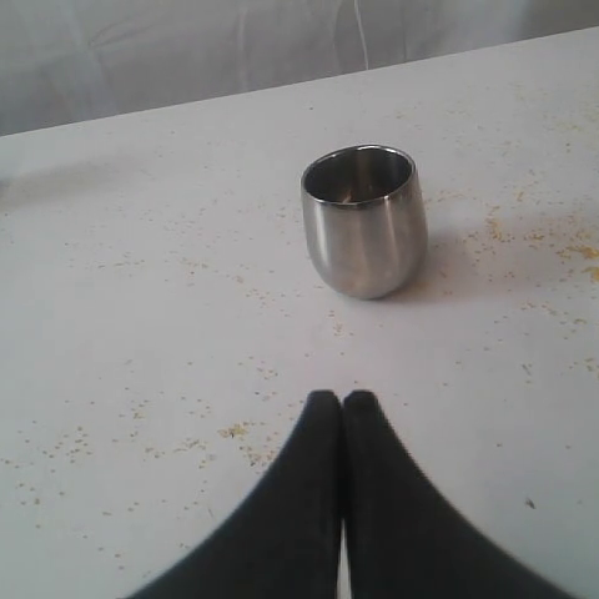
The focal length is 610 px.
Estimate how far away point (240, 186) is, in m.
0.52
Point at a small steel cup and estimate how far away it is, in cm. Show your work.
Pixel: (361, 190)
Opposite edges: (355, 146), (375, 297)
Size in the image = sqrt((375 - 355)^2 + (297 - 146)^2) = 152 px
Actual size: about 9.4 cm
Depth = focal length * actual size / size in the image = 610 * 9.4 / 152 = 37.7 cm
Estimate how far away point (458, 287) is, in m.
0.37
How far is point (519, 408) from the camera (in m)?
0.29
